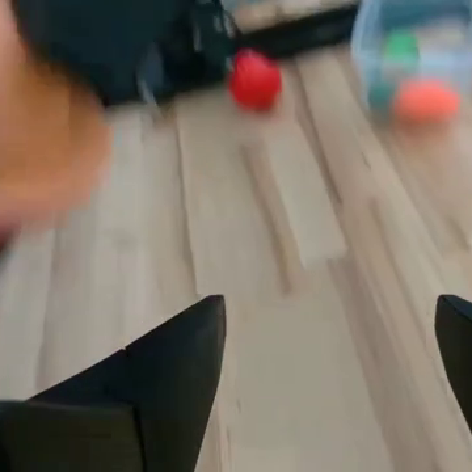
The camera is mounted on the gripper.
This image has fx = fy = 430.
(1) Where should a highlight box go to cover the orange ball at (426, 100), left or right?
Solution: Right.
(2) Were the orange ball exchanged with an item placed at the very middle of the picture, in which direction, left or right, would the orange ball be carried?
Solution: Left.
